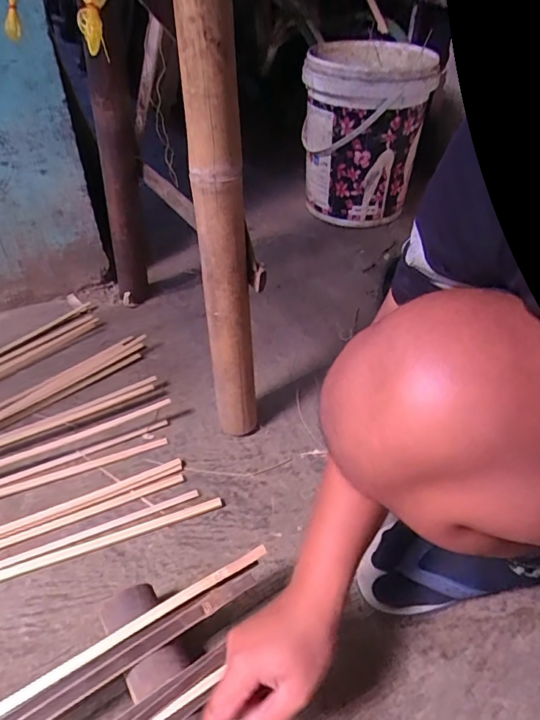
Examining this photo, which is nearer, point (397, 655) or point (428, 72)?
point (397, 655)

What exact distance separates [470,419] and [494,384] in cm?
2.1

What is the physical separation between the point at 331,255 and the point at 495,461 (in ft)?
3.34

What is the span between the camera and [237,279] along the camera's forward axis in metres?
0.61

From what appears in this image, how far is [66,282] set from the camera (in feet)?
3.38

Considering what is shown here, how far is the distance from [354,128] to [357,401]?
3.337 feet

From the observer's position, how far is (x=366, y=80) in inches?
41.54

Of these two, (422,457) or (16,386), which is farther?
(16,386)

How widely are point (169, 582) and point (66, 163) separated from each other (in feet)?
2.46

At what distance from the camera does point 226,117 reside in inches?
19.58

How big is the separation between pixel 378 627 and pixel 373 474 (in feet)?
1.24

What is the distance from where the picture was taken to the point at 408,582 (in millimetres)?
573

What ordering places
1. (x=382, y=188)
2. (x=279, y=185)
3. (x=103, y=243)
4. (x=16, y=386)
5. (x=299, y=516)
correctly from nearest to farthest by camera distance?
1. (x=299, y=516)
2. (x=16, y=386)
3. (x=103, y=243)
4. (x=382, y=188)
5. (x=279, y=185)

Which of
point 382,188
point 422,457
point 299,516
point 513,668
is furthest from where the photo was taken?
point 382,188

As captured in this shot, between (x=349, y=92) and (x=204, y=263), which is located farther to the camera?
(x=349, y=92)

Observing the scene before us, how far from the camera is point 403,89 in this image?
1.06 metres

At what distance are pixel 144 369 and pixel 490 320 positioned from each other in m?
0.71

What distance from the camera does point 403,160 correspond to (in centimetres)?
120.7

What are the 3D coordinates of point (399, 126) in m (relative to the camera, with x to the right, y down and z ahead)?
(0.299, -0.539, 1.127)

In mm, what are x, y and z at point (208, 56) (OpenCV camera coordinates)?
(-58, -286, 459)

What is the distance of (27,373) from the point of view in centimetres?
86.7

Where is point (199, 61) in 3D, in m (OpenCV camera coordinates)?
(-0.067, -0.283, 0.464)

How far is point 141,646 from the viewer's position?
0.49 metres
